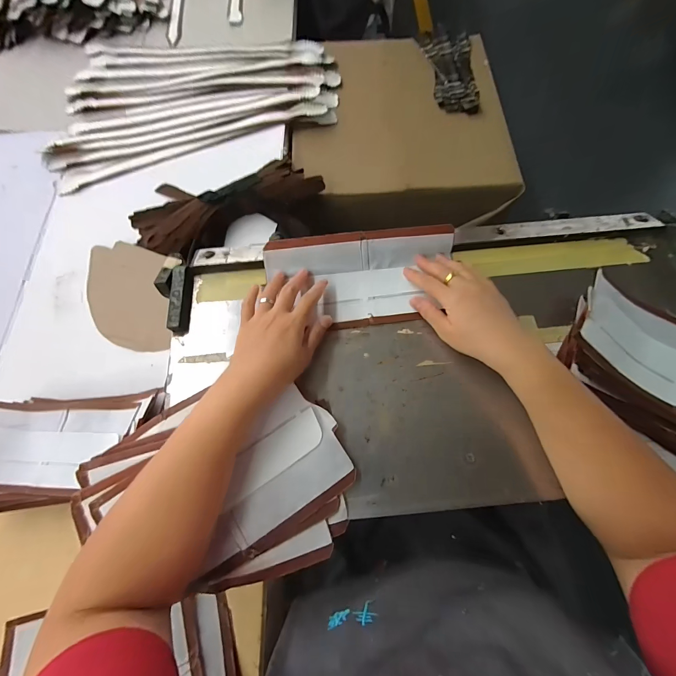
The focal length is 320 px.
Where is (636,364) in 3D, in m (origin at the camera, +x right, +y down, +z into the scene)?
(0.291, 0.026, 0.313)

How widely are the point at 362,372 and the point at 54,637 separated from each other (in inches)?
12.05

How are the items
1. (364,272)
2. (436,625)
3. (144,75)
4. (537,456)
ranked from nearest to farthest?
(436,625), (537,456), (364,272), (144,75)

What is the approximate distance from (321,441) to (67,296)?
1.779 ft

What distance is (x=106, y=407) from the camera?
417 mm

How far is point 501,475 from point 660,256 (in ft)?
1.101

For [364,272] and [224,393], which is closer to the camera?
[224,393]

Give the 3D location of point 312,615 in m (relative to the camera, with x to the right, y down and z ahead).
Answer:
(-0.019, 0.209, 0.241)

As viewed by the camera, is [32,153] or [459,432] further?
[32,153]

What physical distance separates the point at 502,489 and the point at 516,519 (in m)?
0.181

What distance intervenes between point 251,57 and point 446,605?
39.12 inches

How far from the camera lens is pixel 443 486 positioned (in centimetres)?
31.0

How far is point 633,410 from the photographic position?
30.9 centimetres

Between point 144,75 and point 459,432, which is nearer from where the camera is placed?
point 459,432

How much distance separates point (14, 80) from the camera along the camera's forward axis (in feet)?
2.430

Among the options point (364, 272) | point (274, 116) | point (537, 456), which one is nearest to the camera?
point (537, 456)

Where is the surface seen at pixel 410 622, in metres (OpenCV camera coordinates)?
(0.048, 0.187, 0.211)

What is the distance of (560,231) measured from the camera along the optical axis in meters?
0.391

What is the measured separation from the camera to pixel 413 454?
0.322 metres

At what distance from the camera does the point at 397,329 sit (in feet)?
1.200

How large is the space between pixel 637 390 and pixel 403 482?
0.239 m

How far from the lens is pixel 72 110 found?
0.701 meters

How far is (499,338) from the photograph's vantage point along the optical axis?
0.304m
